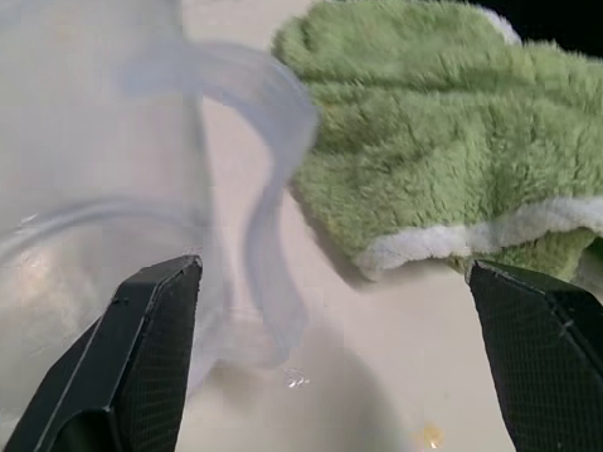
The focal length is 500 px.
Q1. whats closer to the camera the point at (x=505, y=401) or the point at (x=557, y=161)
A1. point at (x=505, y=401)

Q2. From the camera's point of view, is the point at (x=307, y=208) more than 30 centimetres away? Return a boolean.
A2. false

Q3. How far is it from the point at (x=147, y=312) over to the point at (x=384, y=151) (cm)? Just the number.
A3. 13.2

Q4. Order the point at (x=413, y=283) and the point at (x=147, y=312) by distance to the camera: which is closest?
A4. point at (x=147, y=312)

